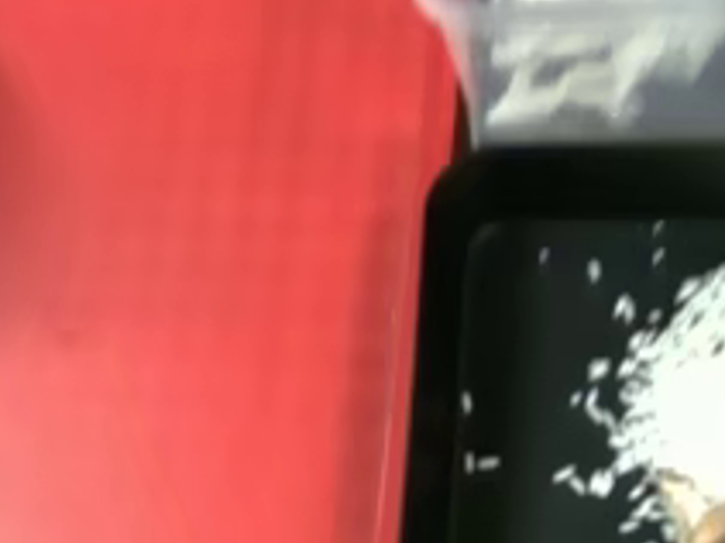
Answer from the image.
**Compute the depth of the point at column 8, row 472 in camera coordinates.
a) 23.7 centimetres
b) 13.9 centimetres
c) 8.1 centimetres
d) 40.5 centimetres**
d

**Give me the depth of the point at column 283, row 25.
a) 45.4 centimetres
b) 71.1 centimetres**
a

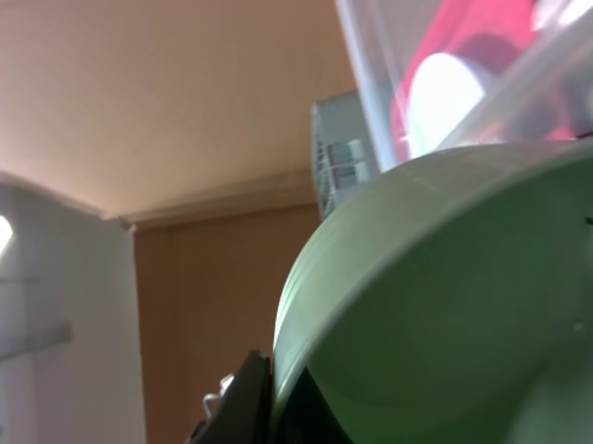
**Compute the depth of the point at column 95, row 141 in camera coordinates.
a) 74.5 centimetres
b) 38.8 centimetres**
a

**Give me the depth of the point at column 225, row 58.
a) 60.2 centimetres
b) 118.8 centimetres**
a

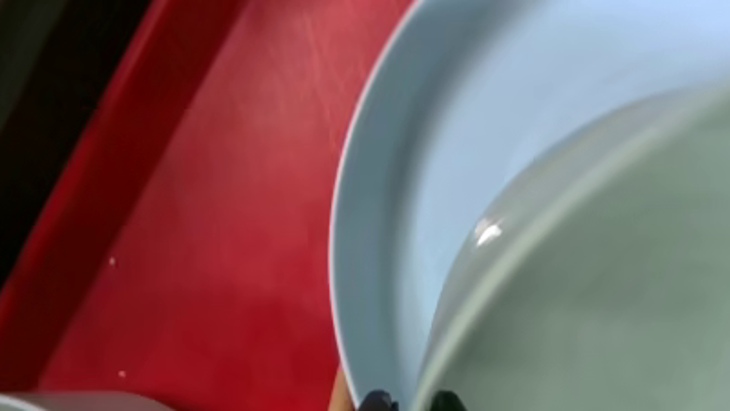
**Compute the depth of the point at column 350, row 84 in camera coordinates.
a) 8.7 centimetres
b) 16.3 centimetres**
b

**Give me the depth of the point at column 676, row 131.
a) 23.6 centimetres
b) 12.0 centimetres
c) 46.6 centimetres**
b

